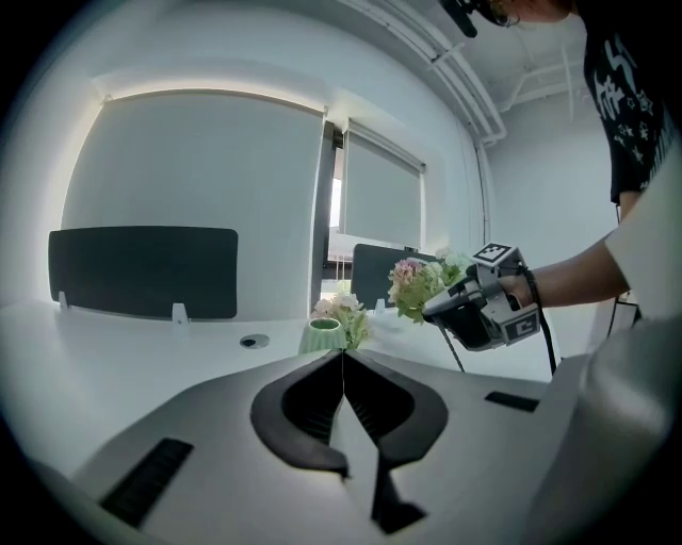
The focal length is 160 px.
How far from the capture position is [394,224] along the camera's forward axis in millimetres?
935

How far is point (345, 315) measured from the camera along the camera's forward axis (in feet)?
1.139

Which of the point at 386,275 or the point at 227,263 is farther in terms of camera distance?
the point at 386,275

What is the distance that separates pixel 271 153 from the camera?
1.751 ft

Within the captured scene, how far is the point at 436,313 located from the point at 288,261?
52.4 centimetres

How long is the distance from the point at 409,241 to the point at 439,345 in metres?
0.807

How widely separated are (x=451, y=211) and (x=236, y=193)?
126.0cm

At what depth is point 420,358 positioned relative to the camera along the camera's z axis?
0.295 metres

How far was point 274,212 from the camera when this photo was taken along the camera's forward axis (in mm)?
566

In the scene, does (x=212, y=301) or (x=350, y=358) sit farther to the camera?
(x=212, y=301)

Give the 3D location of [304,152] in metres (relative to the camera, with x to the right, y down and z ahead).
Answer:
(-0.158, -0.519, 0.598)

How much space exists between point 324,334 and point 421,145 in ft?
4.132

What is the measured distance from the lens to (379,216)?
0.868 m

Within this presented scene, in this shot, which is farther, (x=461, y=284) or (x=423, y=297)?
(x=423, y=297)

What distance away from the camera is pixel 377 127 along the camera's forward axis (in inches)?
29.20

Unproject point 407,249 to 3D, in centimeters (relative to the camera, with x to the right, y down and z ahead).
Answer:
(48.2, -16.0, 110.3)

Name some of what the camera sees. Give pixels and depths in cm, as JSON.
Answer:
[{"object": "vase", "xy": [321, 336], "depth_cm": 13.7}]

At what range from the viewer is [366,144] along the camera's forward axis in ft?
2.585
